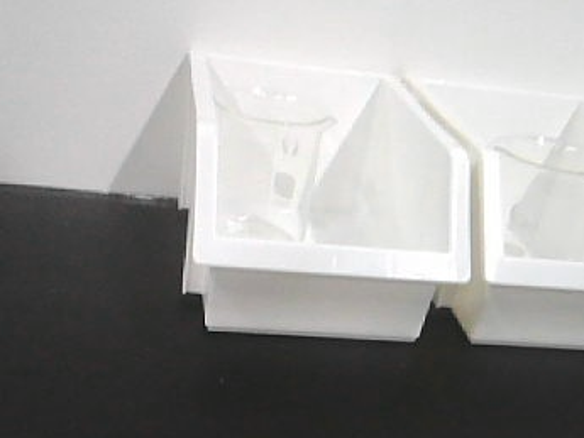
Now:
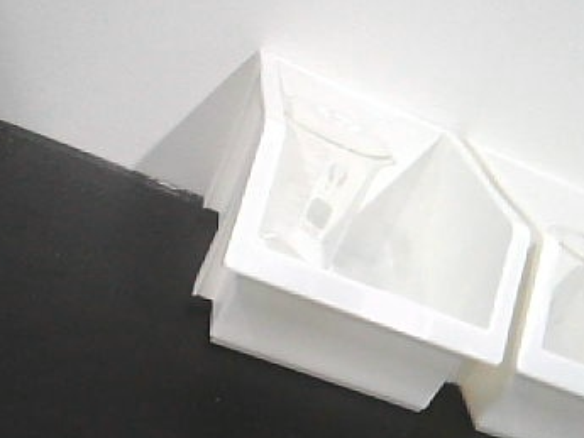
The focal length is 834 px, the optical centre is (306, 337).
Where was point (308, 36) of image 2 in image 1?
[230, 23]
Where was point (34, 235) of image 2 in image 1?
[31, 279]
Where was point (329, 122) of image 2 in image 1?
[271, 98]
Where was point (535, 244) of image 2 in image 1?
[476, 163]
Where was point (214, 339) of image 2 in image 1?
[210, 327]
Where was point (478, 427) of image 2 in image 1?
[473, 340]
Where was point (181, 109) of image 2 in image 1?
[135, 124]
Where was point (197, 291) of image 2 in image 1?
[185, 289]
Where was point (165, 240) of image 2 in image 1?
[150, 250]
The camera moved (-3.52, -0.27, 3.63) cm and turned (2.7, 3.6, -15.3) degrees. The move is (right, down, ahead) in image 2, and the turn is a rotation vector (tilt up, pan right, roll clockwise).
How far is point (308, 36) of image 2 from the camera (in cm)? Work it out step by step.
Same point in image 1: (230, 23)
Lens distortion: small
Corrected for the turn = (230, 23) rotated by (-2.7, -3.6, 15.3) degrees = (259, 50)
Disparity in x = 259 - 308 = -49 px
Pixels from centre = 259 - 306 = -47 px
Depth = (focal length * move right - pixels from centre * move ahead) / disparity = (834 * (-3.52) - (-47) * 3.63) / (-49) = (-2935.68 - (-170.61)) / (-49) = -2765.07 / (-49) = 56.4 cm
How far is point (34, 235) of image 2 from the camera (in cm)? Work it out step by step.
Same point in image 1: (31, 279)
Lens distortion: small
Corrected for the turn = (31, 279) rotated by (-2.7, -3.6, 15.3) degrees = (-6, 238)
Disparity in x = -6 - 34 = -40 px
Pixels from centre = -6 - 306 = -312 px
Depth = (focal length * move right - pixels from centre * move ahead) / disparity = (834 * (-3.52) - (-312) * 3.63) / (-40) = (-2935.68 - (-1132.56)) / (-40) = -1803.12 / (-40) = 45.1 cm
